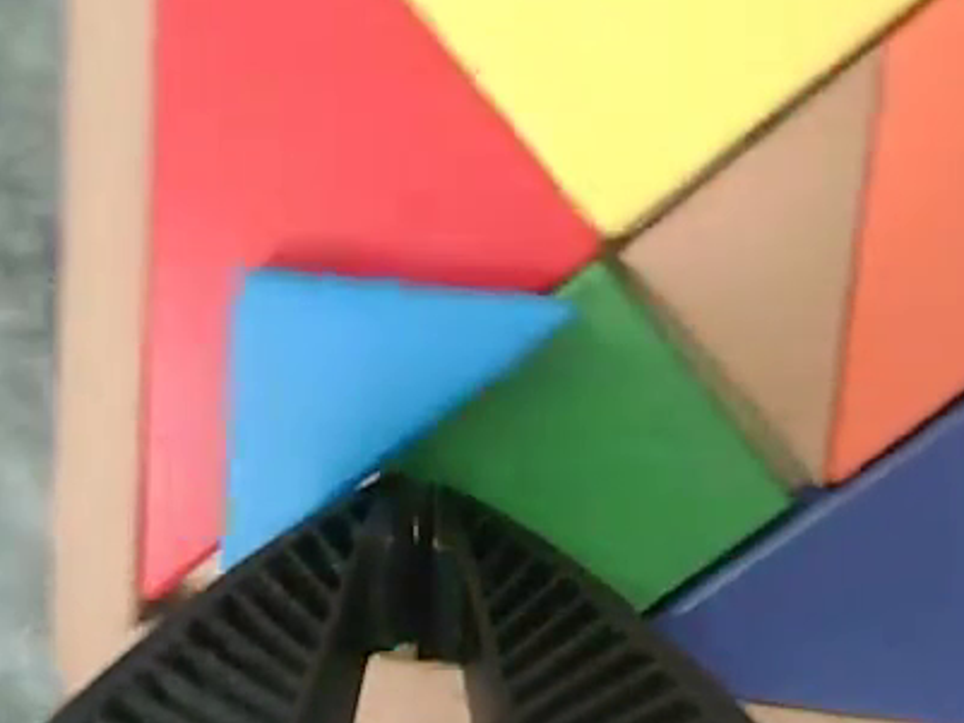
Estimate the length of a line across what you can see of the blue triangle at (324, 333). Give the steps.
Actual span ≈ 2.5 cm
Edges: (282, 272), (403, 446)
Span in pixels = √((403 - 282)² + (446 - 272)²) = 212 px
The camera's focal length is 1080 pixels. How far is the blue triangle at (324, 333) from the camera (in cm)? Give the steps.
Depth = focal length × actual span / span in pixels = 1080 × 2.5 / 212 = 12.7 cm
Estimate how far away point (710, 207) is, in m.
0.128
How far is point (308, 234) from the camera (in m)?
0.131
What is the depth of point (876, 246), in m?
0.128
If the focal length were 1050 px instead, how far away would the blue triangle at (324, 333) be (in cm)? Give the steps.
Depth = focal length × actual span / span in pixels = 1050 × 2.5 / 212 = 12.4 cm
